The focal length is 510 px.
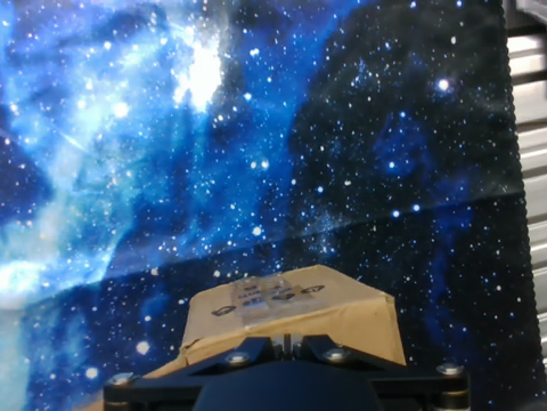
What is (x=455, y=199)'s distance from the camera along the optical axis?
0.418 m

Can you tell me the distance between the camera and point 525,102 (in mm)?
426

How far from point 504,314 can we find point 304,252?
182mm

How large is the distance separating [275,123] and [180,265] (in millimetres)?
128

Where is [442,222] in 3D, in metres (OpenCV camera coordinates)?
(0.139, 0.014, 0.417)

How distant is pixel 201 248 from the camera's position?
387 mm

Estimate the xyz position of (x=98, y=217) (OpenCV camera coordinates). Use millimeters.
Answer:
(-125, 9, 377)

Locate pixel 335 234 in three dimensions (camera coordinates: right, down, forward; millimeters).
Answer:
(49, 23, 403)

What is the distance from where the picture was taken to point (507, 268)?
0.429 meters

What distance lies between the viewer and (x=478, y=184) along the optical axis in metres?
0.421

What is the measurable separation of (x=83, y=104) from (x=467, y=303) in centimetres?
33.7

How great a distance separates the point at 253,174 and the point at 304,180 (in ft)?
0.132

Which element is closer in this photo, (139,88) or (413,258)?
(139,88)

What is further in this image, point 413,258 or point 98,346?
point 413,258

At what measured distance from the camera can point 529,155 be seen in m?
0.428

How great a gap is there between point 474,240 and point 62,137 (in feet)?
1.080

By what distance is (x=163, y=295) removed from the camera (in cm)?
38.5

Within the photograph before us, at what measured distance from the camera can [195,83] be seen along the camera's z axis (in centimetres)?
38.3

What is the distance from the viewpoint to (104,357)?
380 mm

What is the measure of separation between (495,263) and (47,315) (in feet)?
1.150

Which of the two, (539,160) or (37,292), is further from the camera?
(539,160)
